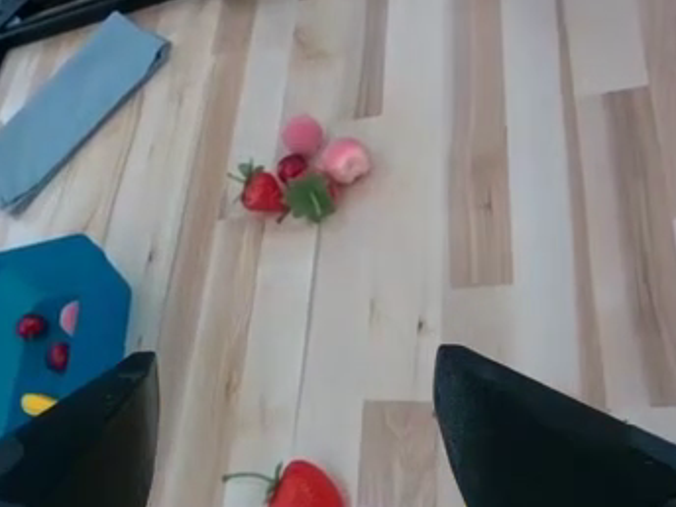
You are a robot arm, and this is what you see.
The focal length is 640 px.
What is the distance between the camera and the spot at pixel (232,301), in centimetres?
Depth: 47.1 cm.

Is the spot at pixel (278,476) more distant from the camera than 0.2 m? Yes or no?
Yes.

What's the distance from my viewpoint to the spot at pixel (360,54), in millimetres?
Maybe 549 mm.

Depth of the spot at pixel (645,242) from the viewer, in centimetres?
40.3 cm from the camera.

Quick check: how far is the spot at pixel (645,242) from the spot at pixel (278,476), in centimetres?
~25.7 cm

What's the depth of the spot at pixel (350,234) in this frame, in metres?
About 0.468 m from the camera.

